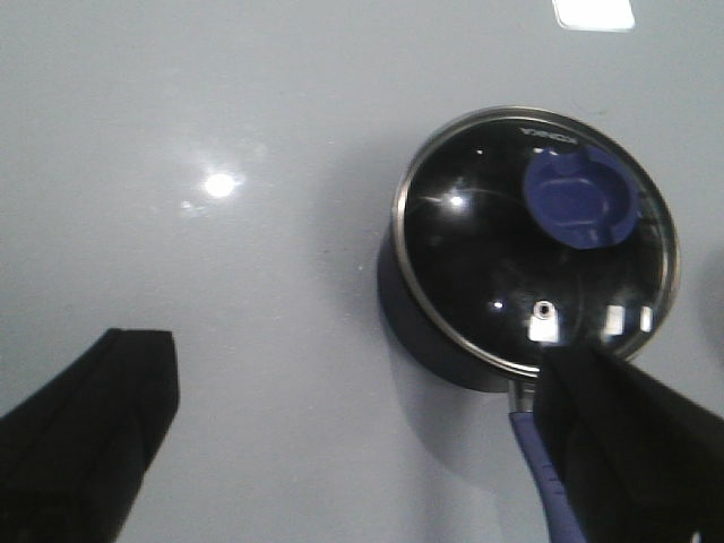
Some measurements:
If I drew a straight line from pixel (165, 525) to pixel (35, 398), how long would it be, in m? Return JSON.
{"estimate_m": 0.278}
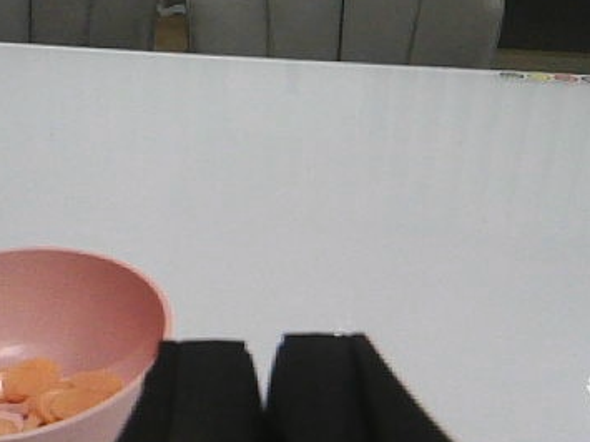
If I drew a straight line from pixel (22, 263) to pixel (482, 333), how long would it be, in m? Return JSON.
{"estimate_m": 0.247}
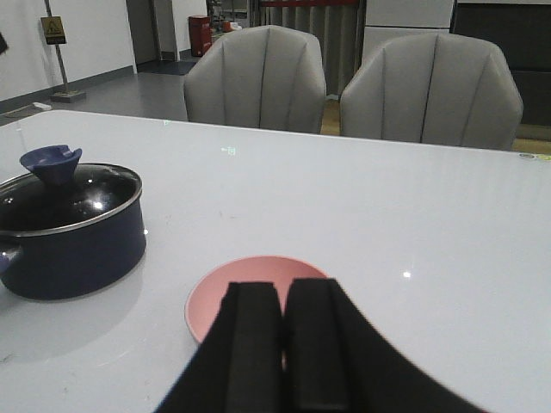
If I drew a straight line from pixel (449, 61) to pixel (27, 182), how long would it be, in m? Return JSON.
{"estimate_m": 1.118}
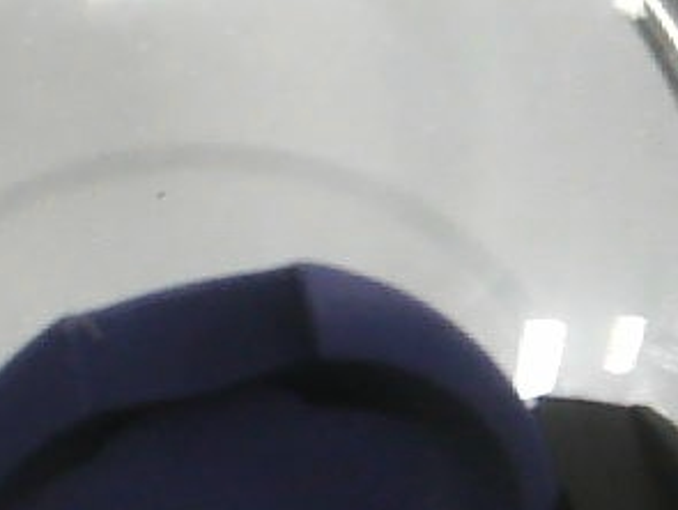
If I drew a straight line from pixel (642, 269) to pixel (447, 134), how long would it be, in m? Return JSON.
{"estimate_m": 0.050}
